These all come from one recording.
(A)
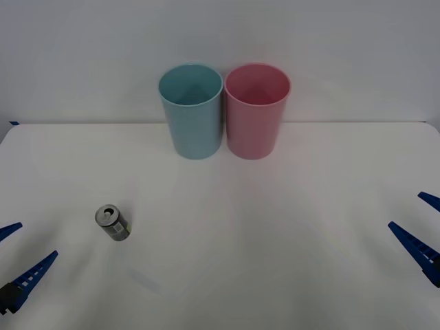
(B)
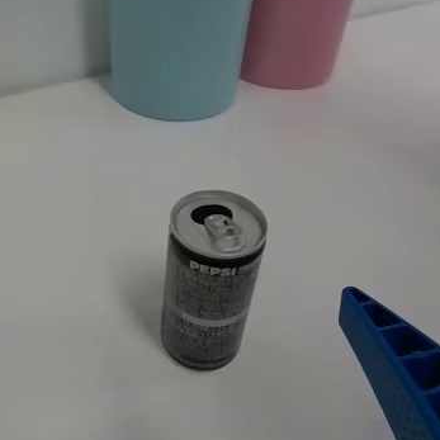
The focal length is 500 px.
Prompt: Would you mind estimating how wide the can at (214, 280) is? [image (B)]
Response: It measures about 0.050 metres.

